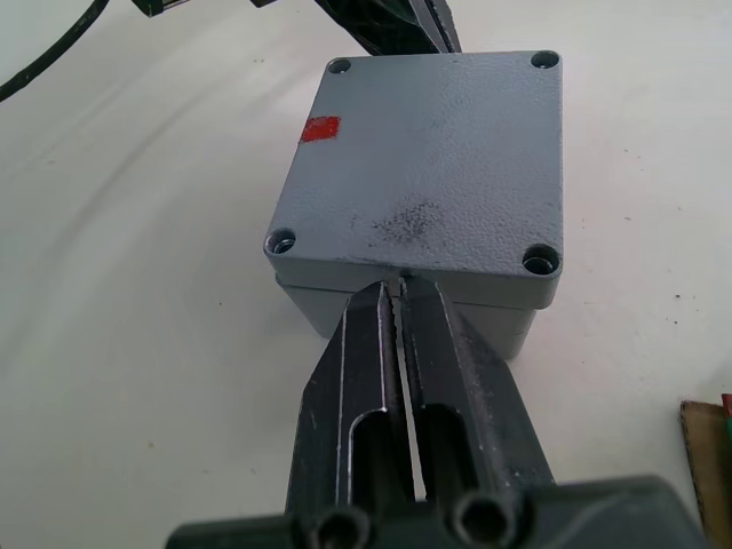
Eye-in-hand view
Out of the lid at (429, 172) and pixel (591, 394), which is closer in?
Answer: the lid at (429, 172)
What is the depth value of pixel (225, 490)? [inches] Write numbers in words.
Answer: five inches
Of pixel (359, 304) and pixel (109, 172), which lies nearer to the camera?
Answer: pixel (359, 304)
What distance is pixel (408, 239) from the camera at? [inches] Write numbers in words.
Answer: four inches
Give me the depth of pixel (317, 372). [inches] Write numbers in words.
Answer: three inches
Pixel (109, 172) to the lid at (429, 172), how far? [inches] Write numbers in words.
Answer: seven inches
